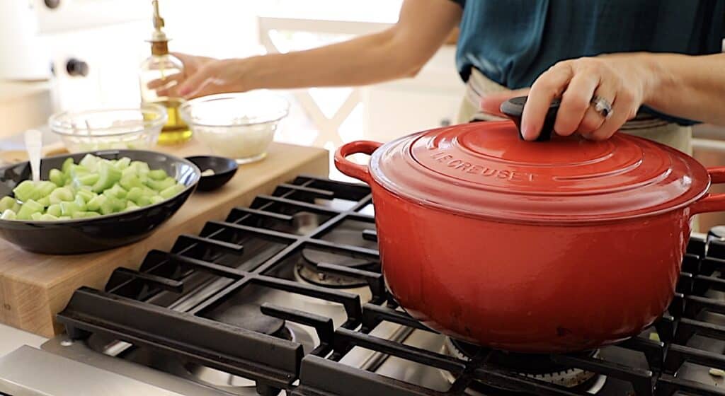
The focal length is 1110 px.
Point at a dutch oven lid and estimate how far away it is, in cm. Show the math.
Position in the image: (538, 175)
Edges: (369, 165), (709, 183)
Size in the image = √((709 - 369)² + (183 - 165)²) = 340 px
Physical size ≈ 28.1 cm
Distance from the camera = focal length × physical size / size in the image = 1110 × 28.1 / 340 = 91.7 cm
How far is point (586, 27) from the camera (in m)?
1.285
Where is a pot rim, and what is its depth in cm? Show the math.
Position in the image: (524, 218)
Edges: (370, 180), (701, 198)
Size in the image = √((701 - 370)² + (198 - 180)²) = 331 px
Physical size ≈ 26.5 cm
Distance from the camera = focal length × physical size / size in the image = 1110 × 26.5 / 331 = 88.9 cm
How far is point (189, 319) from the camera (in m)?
0.995
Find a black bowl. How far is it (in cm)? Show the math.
Position in the image: (218, 169)
Edges: (186, 158), (236, 172)
Size in the image = √((236 - 186)² + (172 - 158)²) = 52 px
Physical size ≈ 5.9 cm
Distance from the camera = focal length × physical size / size in the image = 1110 × 5.9 / 52 = 125.9 cm
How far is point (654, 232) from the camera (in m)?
0.889
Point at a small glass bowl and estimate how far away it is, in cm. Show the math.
Position in the image: (110, 128)
Edges: (51, 129), (165, 122)
Size in the image = √((165 - 51)² + (129 - 122)²) = 114 px
Physical size ≈ 14.4 cm
Distance from the camera = focal length × physical size / size in the image = 1110 × 14.4 / 114 = 140.2 cm
